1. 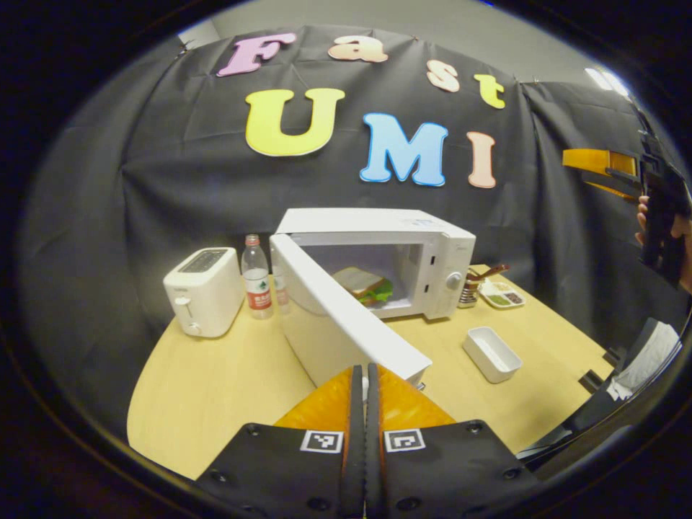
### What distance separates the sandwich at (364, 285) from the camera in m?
It's about 0.599 m away.

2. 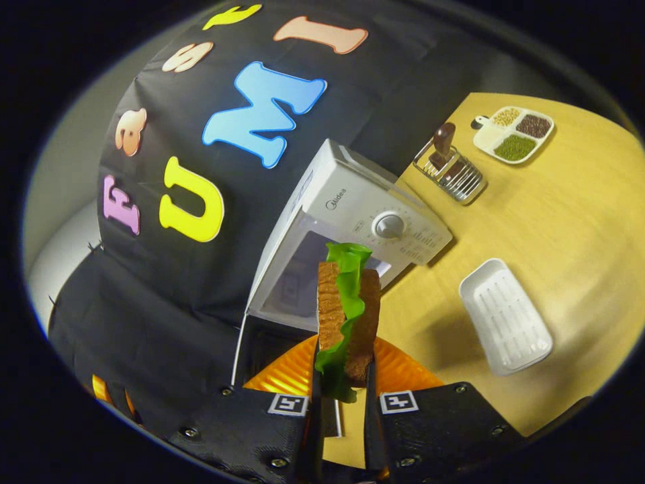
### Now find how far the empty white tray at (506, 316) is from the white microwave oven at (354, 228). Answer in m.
0.248 m

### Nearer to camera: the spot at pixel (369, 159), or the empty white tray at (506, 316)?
The empty white tray at (506, 316).

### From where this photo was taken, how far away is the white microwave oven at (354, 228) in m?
Estimated at 0.290 m.

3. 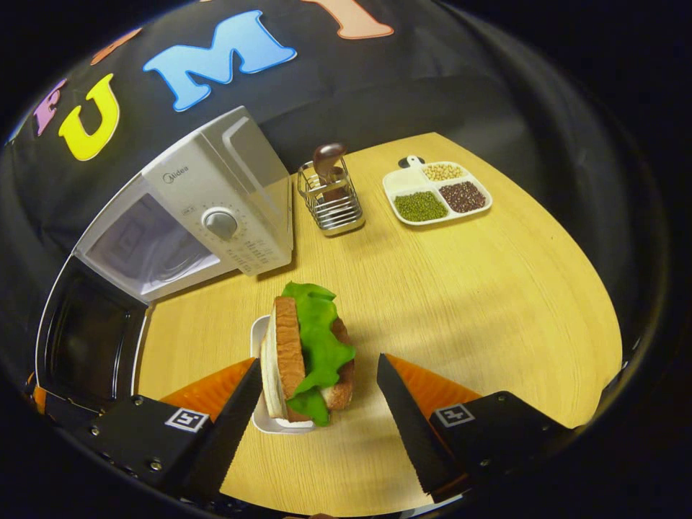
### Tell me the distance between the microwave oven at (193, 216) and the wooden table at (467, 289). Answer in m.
It's about 0.337 m.

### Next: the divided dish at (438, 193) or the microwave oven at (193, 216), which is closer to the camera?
Looks like the microwave oven.

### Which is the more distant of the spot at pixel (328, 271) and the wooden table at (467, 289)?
That would be the spot at pixel (328, 271).

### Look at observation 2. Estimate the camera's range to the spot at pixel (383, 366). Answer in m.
I'd say 0.086 m.

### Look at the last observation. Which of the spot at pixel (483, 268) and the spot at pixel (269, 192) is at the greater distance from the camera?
The spot at pixel (269, 192) sits farther back.

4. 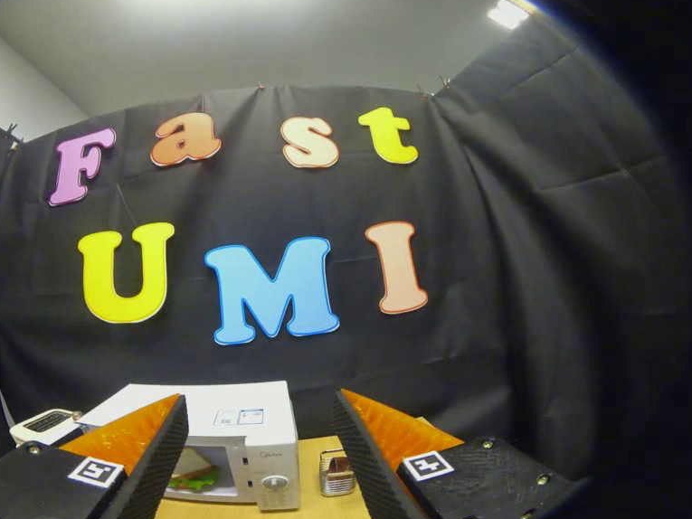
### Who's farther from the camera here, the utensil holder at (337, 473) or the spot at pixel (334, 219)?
The spot at pixel (334, 219) is further away.

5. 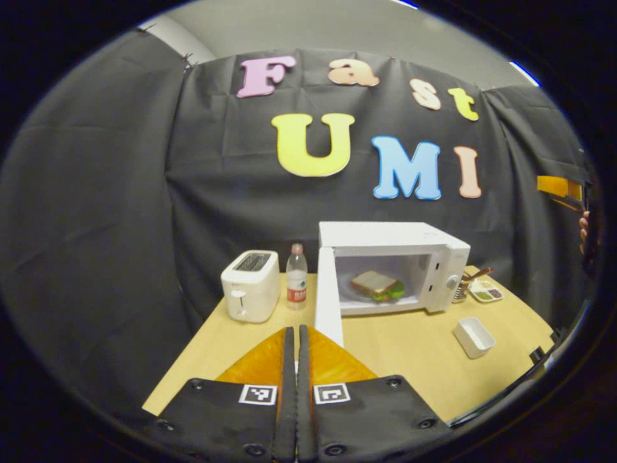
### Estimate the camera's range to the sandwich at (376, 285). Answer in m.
Somewhere near 0.619 m.

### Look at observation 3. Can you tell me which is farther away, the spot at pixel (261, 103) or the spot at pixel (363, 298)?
Probably the spot at pixel (261, 103).

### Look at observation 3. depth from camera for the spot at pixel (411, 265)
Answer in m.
The spot at pixel (411, 265) sits about 0.287 m away.

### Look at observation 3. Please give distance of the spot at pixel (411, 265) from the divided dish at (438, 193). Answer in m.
roughly 0.145 m

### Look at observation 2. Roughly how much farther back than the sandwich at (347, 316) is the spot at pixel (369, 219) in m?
0.178 m.

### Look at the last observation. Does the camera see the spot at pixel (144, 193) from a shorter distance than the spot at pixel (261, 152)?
Yes.

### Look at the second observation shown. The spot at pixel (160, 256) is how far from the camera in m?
Its depth is about 0.783 m.

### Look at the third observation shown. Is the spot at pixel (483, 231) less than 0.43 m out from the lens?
Yes.

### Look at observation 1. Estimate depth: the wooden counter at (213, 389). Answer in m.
The camera is 0.326 m from the wooden counter at (213, 389).

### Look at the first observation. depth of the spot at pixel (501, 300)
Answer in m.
The camera is 0.633 m from the spot at pixel (501, 300).

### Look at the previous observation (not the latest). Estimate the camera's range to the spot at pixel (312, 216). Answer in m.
About 0.825 m from the camera.

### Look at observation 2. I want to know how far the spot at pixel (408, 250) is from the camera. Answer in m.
Somewhere near 0.318 m.

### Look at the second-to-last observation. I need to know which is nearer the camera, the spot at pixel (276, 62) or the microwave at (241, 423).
It looks like the microwave at (241, 423) is nearer.

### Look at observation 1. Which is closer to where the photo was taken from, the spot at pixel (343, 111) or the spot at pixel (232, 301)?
The nearer one is the spot at pixel (232, 301).

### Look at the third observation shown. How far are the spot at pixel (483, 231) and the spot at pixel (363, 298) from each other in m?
About 0.200 m, straight-line.

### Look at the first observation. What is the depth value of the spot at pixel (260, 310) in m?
It's 0.561 m away.

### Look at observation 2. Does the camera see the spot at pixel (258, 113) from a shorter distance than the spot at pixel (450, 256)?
No.

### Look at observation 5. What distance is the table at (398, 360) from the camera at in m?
Estimated at 0.375 m.

